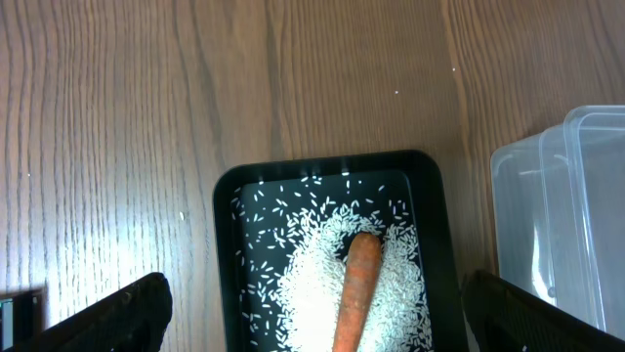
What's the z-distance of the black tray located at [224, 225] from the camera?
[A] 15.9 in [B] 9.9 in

B

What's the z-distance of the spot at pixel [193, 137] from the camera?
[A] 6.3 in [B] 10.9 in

B

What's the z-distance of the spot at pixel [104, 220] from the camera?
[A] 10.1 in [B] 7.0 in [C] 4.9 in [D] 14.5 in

A

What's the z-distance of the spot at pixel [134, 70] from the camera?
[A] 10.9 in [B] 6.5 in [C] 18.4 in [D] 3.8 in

A

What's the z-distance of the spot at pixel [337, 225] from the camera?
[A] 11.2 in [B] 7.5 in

A

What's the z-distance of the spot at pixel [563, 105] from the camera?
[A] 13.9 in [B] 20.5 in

A

